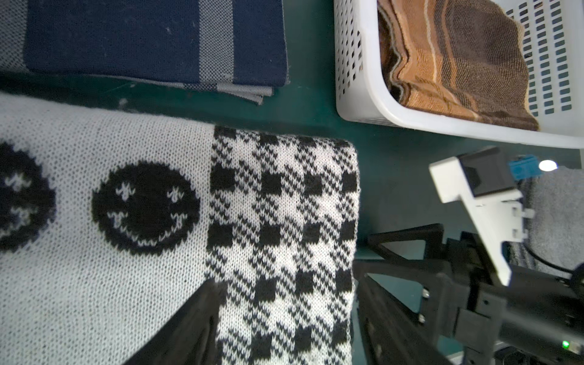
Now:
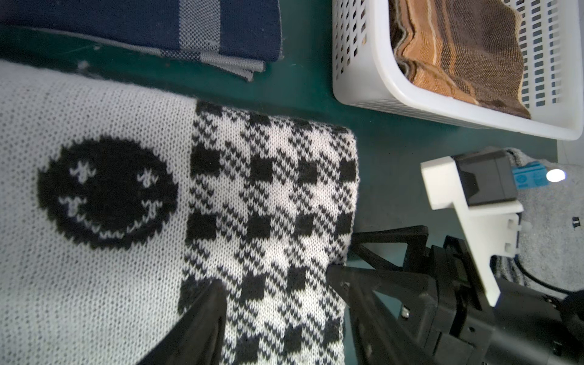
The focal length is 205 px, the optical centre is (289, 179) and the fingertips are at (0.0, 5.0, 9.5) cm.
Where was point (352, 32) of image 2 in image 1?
[351, 58]
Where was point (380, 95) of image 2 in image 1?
[377, 115]
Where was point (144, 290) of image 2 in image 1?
[172, 290]
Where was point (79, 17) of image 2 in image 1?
[120, 63]
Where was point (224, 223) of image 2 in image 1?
[239, 232]
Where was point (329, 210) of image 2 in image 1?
[333, 219]
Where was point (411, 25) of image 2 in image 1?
[406, 50]
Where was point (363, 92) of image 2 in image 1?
[362, 111]
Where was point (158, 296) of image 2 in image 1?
[184, 296]
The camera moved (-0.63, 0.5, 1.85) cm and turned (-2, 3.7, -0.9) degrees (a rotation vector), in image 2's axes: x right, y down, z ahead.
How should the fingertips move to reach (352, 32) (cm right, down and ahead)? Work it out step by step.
Match in image 1: (351, 58)
Lens distortion: small
Without the rotation = (351, 58) rotated by (2, -3.7, 0.9) degrees = (340, 51)
Parallax in y = 51 - 32 = 19 px
Pixels from centre = 51 - 179 = -128 px
Depth = (focal length × move down - pixels from centre × move ahead) / parallax = (205 × 0.5 - (-128) × 1.85) / 19 = (102.5 - (-236.8)) / 19 = 339.3 / 19 = 17.9 cm
Right of the camera ≈ 5.5 cm
Down from the camera ≈ -12.1 cm
From the fingertips = (right, down, depth) - fingertips = (5.5, -12.1, 17.9) - (0.0, 5.0, 9.5) = (5.5, -17.1, 8.4) cm
Would closing now pinch that exact spot? no
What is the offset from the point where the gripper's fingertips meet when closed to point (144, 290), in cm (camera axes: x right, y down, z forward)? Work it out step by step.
Match in image 1: (172, 290)
Lens distortion: small
Without the rotation = (172, 290) rotated by (2, -3.7, 0.9) degrees = (154, 283)
Parallax in x = 154 - 144 = 10 px
Pixels from centre = 154 - 289 = -135 px
Depth = (focal length × move right - pixels from centre × move ahead) / parallax = (205 × (-0.63) - (-135) × 1.85) / 10 = (-129.15 - (-249.75)) / 10 = 120.6 / 10 = 12.1 cm
Right of the camera ≈ -8.6 cm
Down from the camera ≈ 6.2 cm
From the fingertips = (right, down, depth) - fingertips = (-8.6, 6.2, 12.1) - (0.0, 5.0, 9.5) = (-8.6, 1.2, 2.6) cm
Would closing now pinch that exact spot? no
